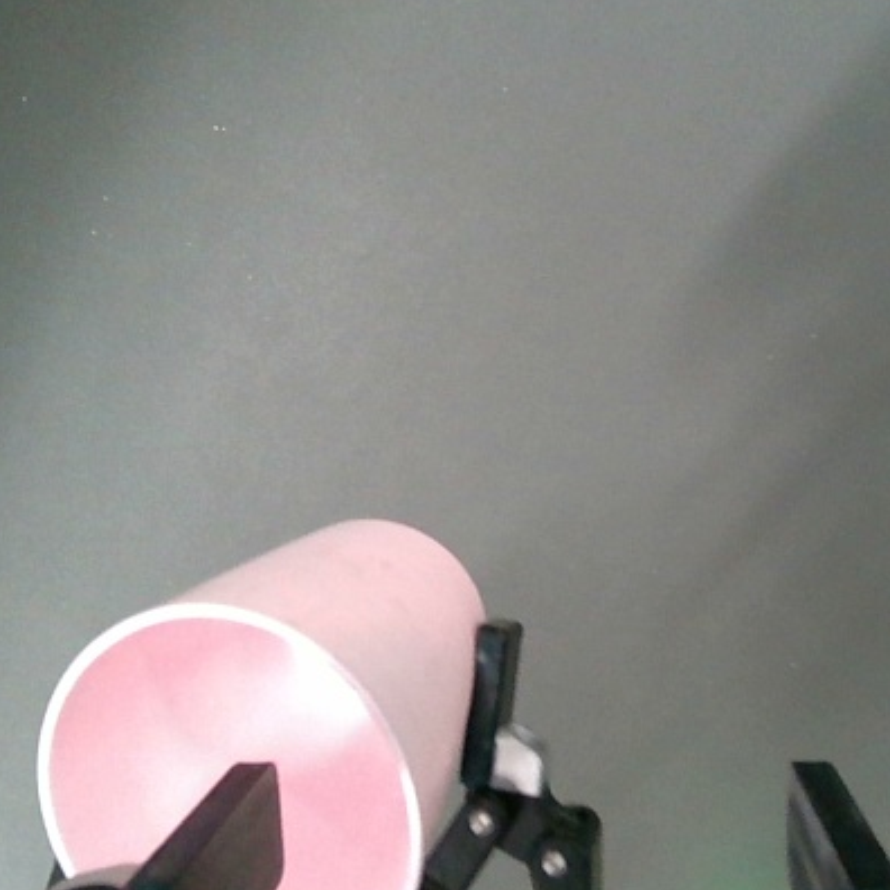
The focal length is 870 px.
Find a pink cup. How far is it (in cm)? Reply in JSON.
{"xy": [347, 664], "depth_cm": 16.7}
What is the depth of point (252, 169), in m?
0.48
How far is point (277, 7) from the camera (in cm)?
44.6
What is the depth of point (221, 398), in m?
0.54
